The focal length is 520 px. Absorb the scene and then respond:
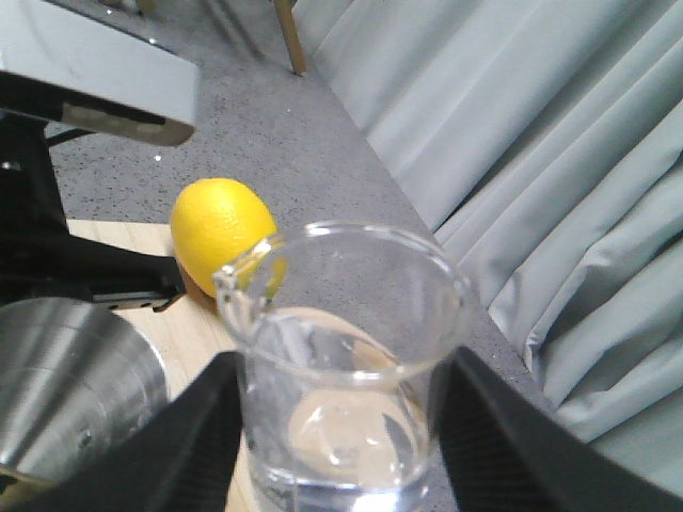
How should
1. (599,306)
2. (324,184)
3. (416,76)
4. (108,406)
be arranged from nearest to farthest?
(108,406), (599,306), (324,184), (416,76)

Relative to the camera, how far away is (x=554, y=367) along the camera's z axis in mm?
554

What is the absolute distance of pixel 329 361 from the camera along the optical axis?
0.12 metres

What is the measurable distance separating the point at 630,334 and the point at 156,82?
0.48 m

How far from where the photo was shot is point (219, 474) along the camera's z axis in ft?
0.32

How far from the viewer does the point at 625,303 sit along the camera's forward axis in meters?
0.50

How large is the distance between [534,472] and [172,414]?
0.06 meters

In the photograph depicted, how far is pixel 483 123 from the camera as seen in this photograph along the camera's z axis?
0.63 m

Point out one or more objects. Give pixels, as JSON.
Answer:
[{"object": "small glass beaker", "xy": [347, 364]}]

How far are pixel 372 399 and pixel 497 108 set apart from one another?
57.8 centimetres

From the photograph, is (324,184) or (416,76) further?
(416,76)

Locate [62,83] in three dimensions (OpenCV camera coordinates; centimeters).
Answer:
(-7.0, -4.0, 13.1)

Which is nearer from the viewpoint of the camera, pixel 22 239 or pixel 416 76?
pixel 22 239

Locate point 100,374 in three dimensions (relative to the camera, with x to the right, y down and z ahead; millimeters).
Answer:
(-62, 33, 135)

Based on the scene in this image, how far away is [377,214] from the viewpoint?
0.62 meters

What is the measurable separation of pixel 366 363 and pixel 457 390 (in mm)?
29

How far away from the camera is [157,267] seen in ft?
0.72

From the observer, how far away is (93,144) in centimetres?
40.7
